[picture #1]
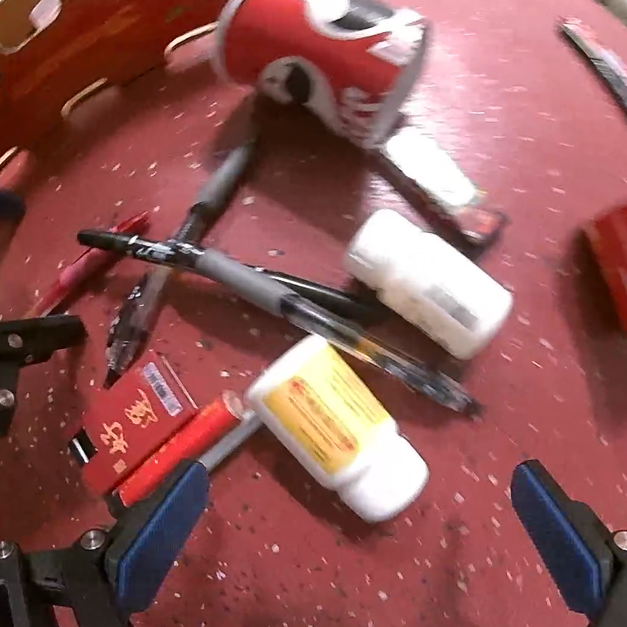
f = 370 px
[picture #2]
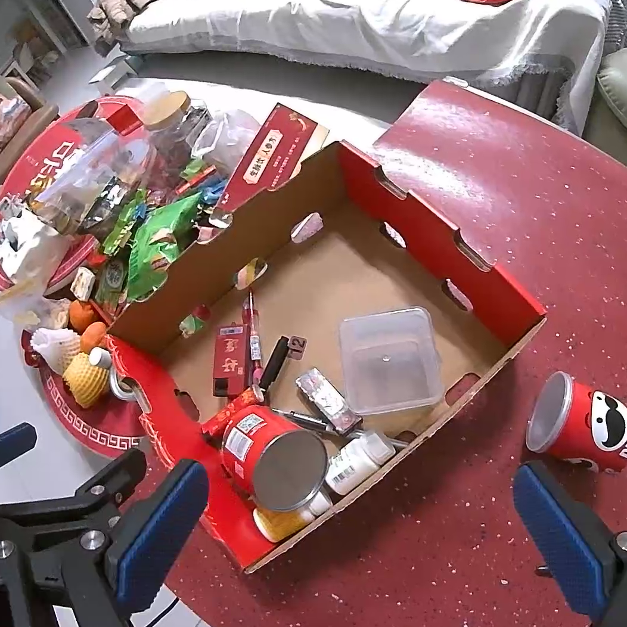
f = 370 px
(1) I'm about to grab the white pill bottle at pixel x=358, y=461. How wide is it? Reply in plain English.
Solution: roughly 3.0 cm
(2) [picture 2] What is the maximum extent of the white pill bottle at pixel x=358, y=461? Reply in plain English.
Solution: 5.8 cm.
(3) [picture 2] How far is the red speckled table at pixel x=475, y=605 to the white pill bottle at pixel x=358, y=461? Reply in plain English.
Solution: Looks like 17.6 cm.
